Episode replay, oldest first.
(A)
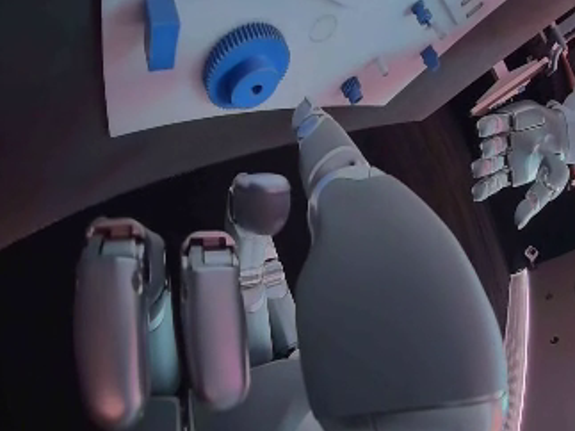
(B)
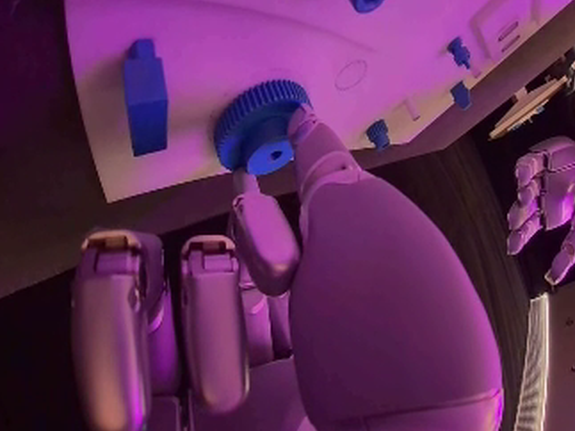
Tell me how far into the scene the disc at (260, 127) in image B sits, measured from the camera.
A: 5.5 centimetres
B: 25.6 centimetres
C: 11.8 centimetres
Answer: C: 11.8 centimetres
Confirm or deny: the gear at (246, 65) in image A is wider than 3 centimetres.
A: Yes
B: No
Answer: A: Yes
